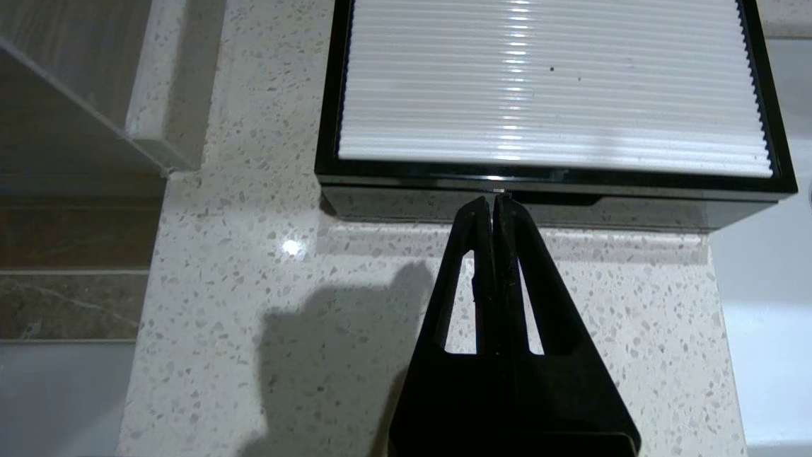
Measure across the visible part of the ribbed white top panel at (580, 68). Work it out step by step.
True span ≈ 20.8 cm
Edge pixels: (348, 58), (751, 76)
Span in the image = √((751 - 348)² + (76 - 58)²) = 403 px
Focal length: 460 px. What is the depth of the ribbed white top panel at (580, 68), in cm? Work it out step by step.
Distance = focal length × true span / span in the image = 460 × 20.8 / 403 = 23.7 cm
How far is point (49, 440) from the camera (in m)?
0.412
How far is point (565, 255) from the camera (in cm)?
26.0
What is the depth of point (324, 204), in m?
0.260
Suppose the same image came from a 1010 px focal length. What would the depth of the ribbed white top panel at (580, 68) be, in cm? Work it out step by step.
Distance = focal length × true span / span in the image = 1010 × 20.8 / 403 = 52.1 cm
